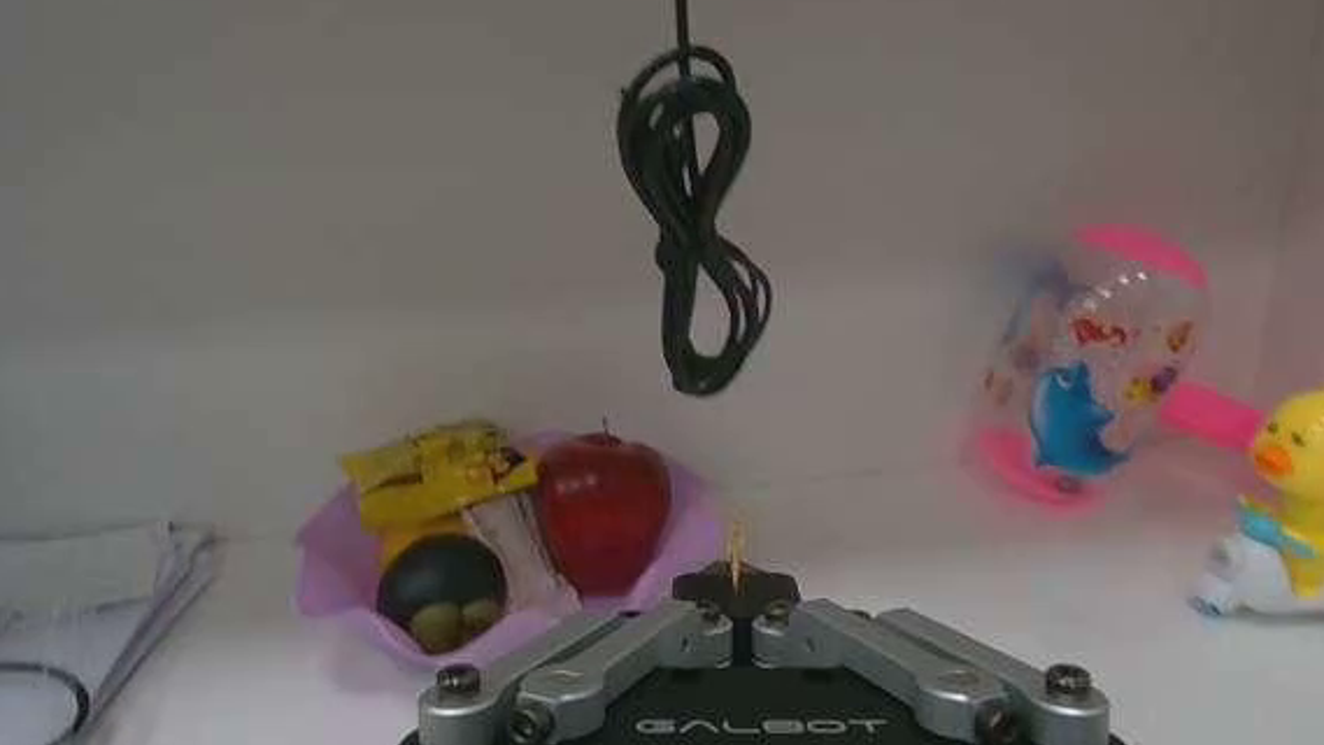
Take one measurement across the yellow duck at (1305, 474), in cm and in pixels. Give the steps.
Physical size ≈ 11.4 cm
Edge pixels: (1291, 616), (1315, 389)
Apparent size = √((1315 - 1291)² + (616 - 389)²) = 228 px
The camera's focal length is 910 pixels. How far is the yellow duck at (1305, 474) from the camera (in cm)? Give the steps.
Distance = focal length · physical size / apparent size = 910 · 11.4 / 228 = 45.5 cm
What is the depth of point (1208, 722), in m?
0.397
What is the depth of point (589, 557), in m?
0.477
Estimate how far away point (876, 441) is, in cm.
62.5
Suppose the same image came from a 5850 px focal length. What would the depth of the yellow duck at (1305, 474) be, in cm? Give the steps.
Distance = focal length · physical size / apparent size = 5850 · 11.4 / 228 = 292.5 cm
